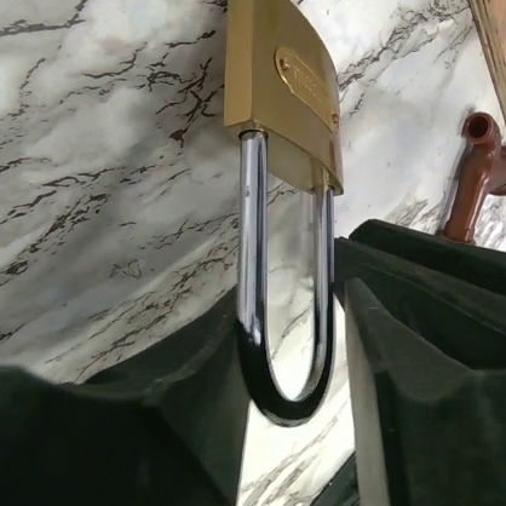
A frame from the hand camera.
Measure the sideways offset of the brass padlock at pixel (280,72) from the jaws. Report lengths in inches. left by 0.2
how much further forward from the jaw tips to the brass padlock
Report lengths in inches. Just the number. 1.2
